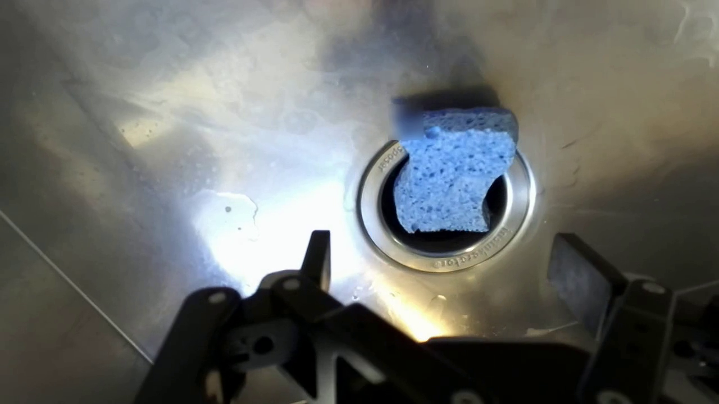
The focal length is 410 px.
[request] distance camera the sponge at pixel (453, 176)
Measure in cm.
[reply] 26.2 cm
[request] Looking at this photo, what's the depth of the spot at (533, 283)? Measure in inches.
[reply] 12.3 in
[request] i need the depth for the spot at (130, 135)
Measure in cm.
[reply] 25.9 cm
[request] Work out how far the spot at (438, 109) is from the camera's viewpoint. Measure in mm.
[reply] 250 mm
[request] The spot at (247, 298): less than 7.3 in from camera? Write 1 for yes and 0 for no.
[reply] 1
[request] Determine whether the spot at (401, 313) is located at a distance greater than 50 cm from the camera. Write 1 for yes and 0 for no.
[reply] 0
